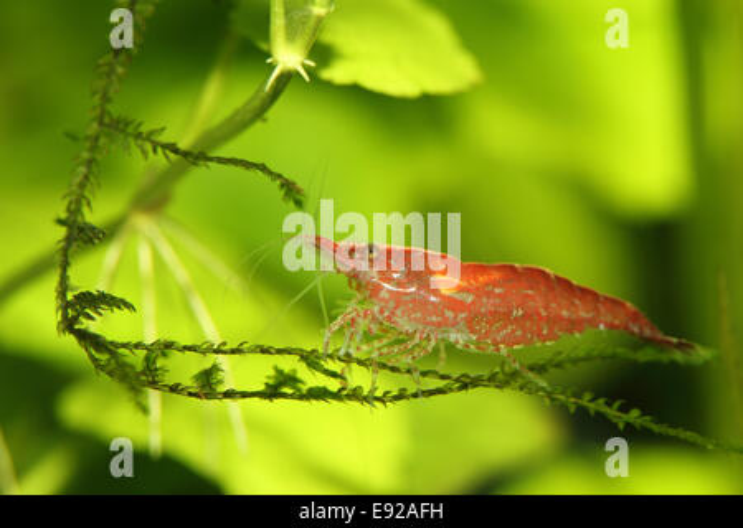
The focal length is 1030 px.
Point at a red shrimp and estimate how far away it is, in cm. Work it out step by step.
Pixel: (469, 302)
Edges: (307, 240), (690, 345)
Span in the image = √((690 − 307)² + (345 − 240)²) = 397 px
Physical span ≈ 2.4 cm
Depth = focal length × physical span ÷ span in the image = 1030 × 2.4 ÷ 397 = 6.2 cm
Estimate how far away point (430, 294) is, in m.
0.062
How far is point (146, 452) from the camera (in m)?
0.068
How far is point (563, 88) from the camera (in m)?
0.079
